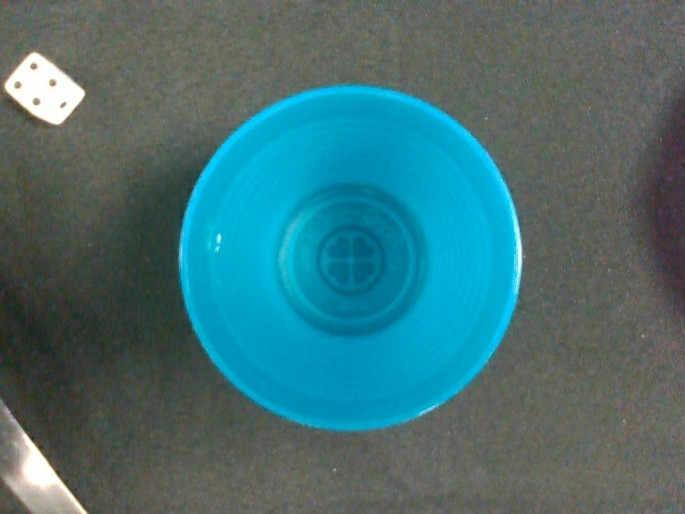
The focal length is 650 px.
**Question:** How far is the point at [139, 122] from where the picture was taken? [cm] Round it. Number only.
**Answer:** 23

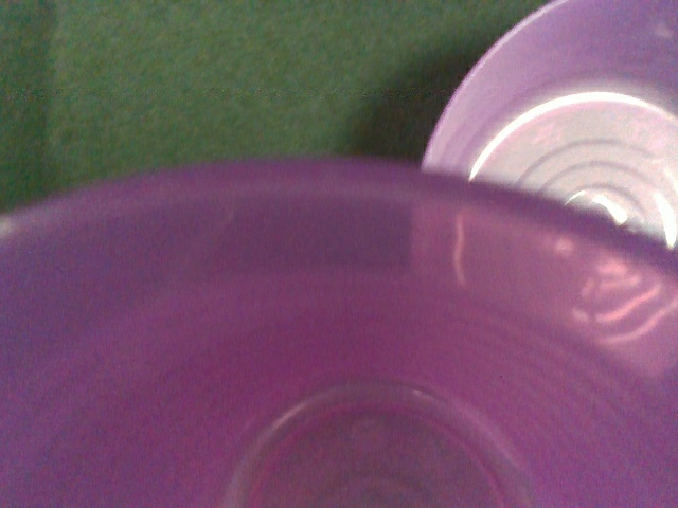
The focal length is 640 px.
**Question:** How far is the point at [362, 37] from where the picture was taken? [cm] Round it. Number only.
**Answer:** 19

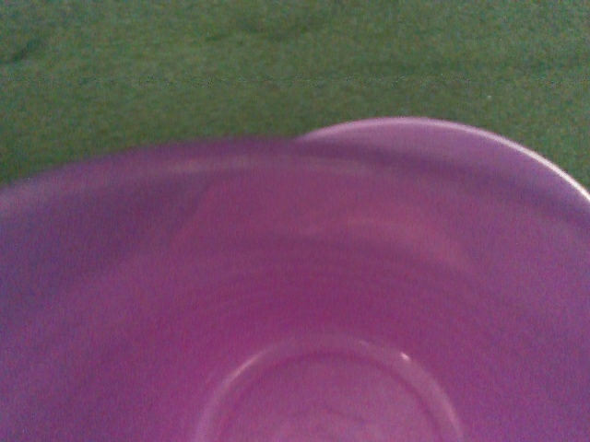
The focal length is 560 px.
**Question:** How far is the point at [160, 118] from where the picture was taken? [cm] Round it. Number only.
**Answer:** 17

